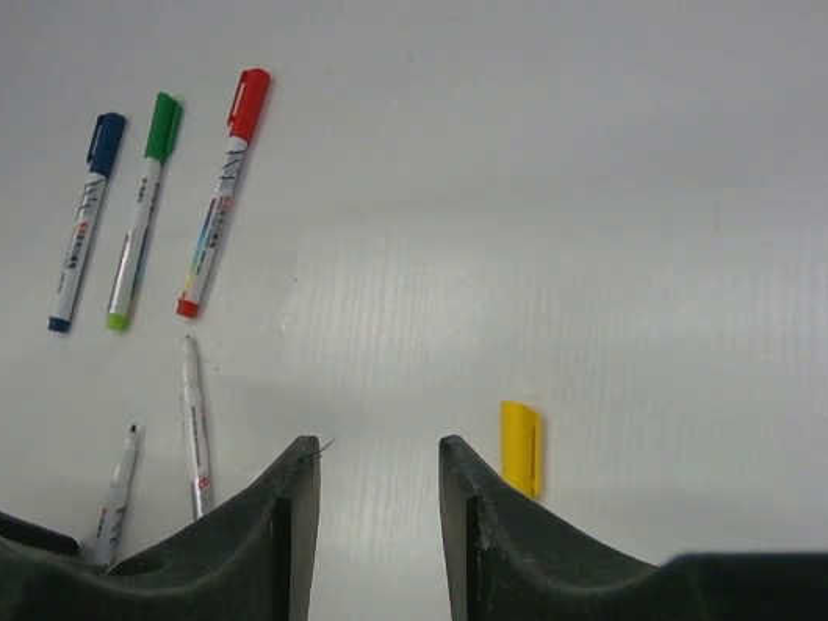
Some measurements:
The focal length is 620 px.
Q: If the blue-capped pen near (110,125) slid steadily leftward across the picture while the yellow cap near (520,421) stayed put, would their side-to-side gap shrink at first?
A: No
Q: Scanning the photo from the right edge inward, does the yellow cap near (520,421) show up earlier than the red cap near (252,86)?
A: Yes
Q: Does hugging the left side of the frame give more or less clearance from the red cap near (252,86) than hugging the right side?
A: Less
Q: In a coordinate system for this image where y increases upward, would the red cap near (252,86) get a higher y value than the yellow cap near (520,421)?
A: Yes
